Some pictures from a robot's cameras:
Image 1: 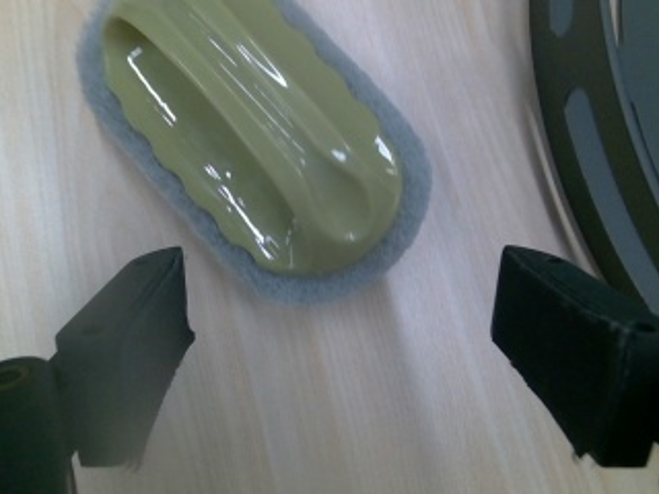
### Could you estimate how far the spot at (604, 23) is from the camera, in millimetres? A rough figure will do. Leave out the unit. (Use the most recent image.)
141

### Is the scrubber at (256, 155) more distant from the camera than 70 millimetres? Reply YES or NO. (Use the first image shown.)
YES.

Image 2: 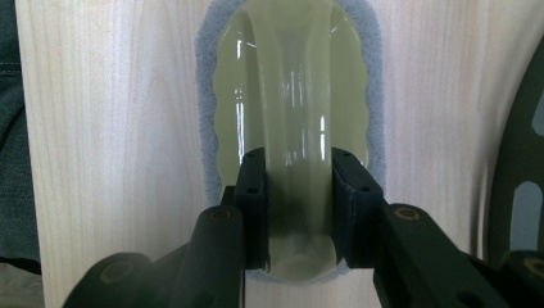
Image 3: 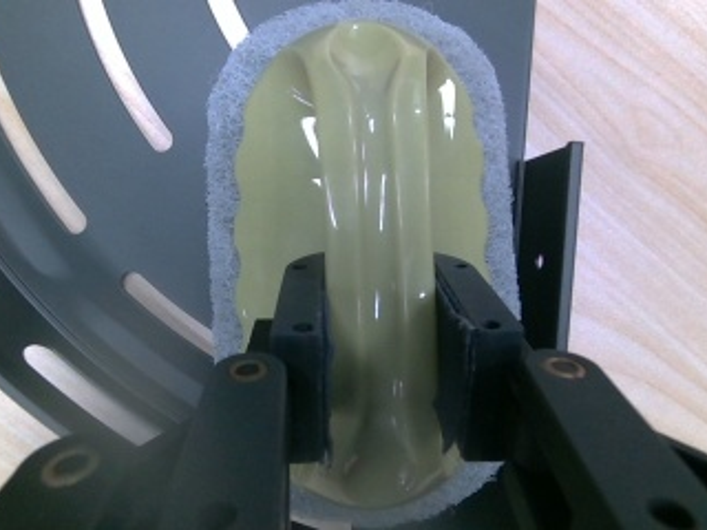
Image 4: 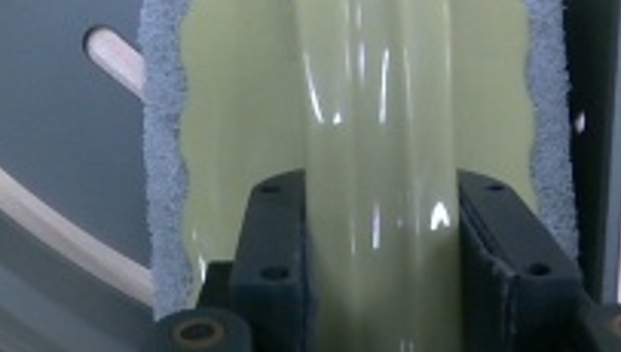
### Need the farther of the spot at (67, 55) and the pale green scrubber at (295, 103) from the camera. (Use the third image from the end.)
spot at (67, 55)

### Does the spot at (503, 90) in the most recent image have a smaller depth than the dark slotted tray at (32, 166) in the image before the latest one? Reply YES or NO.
YES.

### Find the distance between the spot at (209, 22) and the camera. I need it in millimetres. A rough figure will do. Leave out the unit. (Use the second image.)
136

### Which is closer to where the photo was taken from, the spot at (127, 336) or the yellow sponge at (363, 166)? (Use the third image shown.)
yellow sponge at (363, 166)

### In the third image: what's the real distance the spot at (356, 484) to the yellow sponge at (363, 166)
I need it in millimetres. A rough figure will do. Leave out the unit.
58

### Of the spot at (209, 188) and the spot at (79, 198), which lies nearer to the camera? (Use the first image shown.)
spot at (209, 188)

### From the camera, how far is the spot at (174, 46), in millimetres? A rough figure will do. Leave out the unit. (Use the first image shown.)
129

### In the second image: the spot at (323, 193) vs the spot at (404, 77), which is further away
spot at (404, 77)

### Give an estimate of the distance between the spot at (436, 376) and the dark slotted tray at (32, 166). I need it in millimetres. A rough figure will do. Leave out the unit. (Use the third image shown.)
149

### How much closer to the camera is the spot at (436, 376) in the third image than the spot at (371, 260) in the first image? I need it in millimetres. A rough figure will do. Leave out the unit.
63

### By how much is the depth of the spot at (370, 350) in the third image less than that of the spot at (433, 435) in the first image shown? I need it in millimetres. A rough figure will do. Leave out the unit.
88

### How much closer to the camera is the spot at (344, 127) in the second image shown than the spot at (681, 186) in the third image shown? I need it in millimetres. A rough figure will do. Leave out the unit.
53

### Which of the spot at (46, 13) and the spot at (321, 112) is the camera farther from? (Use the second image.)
spot at (46, 13)

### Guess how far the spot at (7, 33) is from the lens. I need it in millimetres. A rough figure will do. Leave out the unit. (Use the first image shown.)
168

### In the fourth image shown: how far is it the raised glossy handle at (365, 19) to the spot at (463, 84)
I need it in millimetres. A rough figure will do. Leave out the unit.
21

